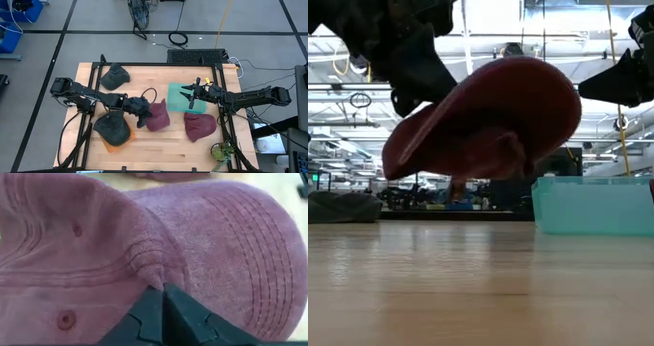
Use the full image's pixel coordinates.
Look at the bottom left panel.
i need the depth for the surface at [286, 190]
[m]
Around 0.400 meters.
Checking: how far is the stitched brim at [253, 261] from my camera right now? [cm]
Close to 13.4 centimeters.
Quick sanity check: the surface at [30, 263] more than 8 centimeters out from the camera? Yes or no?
Yes.
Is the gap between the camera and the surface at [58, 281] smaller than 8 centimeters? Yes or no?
No.
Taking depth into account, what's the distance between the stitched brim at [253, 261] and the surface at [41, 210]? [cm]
About 11.9 centimeters apart.
